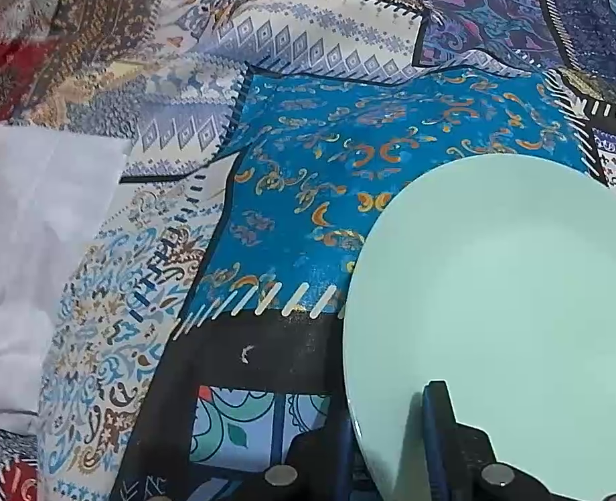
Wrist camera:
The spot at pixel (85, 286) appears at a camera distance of 22.7 cm.
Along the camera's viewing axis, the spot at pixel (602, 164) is 19.2 cm out.
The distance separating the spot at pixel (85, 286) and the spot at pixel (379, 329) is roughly 19.3 cm.
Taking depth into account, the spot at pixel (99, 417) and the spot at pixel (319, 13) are 34.4 cm apart.
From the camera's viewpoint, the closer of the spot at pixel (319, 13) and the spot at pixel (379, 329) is the spot at pixel (379, 329).
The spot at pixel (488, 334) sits 12.9 cm from the camera.
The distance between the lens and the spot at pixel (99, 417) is 15.5 cm.
